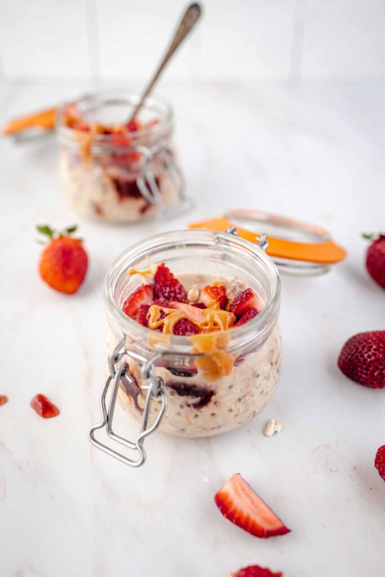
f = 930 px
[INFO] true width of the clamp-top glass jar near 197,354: 90 millimetres
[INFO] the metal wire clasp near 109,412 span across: 32 millimetres
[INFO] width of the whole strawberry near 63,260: 31 millimetres
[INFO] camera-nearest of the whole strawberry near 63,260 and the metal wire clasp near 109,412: the metal wire clasp
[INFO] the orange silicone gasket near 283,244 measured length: 97 millimetres
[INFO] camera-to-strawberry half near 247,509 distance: 455 millimetres
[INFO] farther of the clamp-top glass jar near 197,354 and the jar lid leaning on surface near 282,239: the jar lid leaning on surface
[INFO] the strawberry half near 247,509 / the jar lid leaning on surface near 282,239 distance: 183 millimetres
